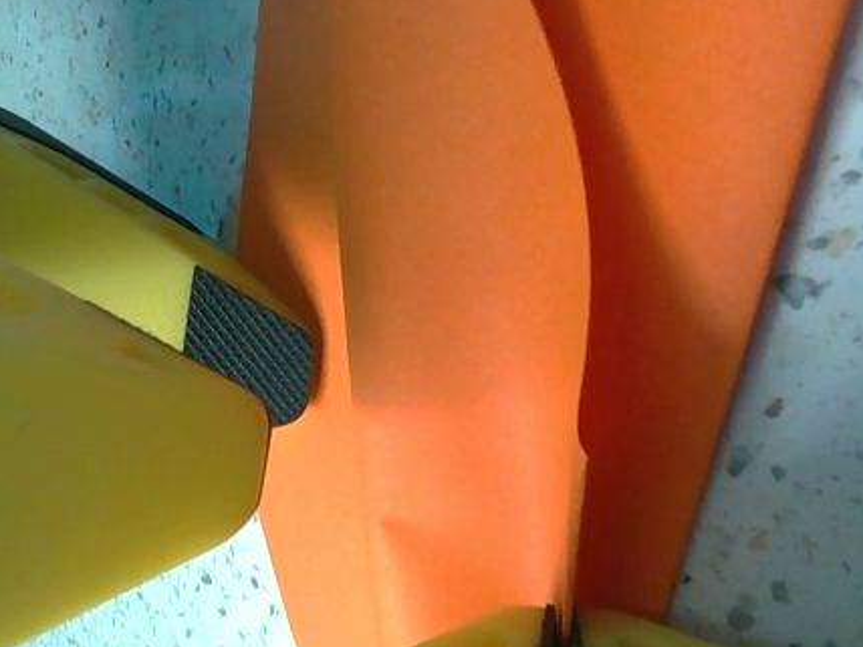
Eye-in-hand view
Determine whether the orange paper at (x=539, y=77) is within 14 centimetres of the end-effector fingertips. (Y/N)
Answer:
Y
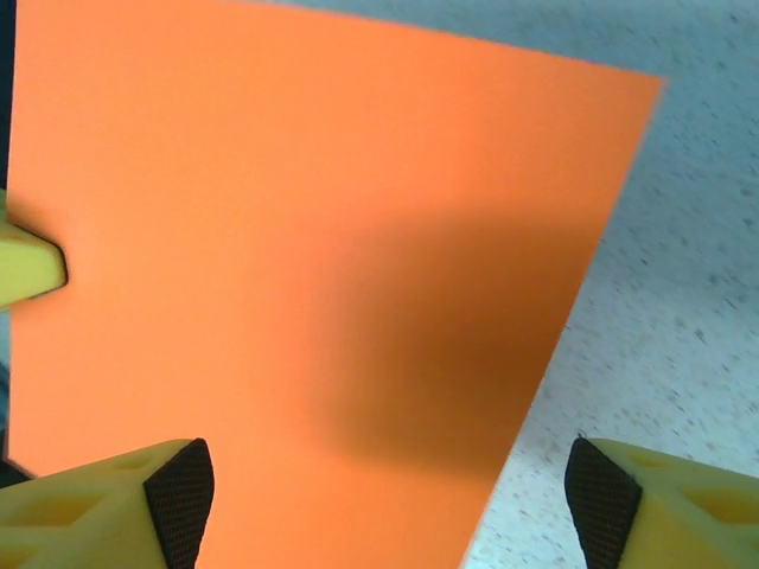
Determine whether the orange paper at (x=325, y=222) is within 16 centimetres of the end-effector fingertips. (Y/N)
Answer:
Y
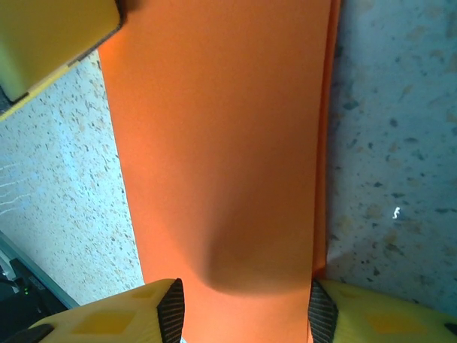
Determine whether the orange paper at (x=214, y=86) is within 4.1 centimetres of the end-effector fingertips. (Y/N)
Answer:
N
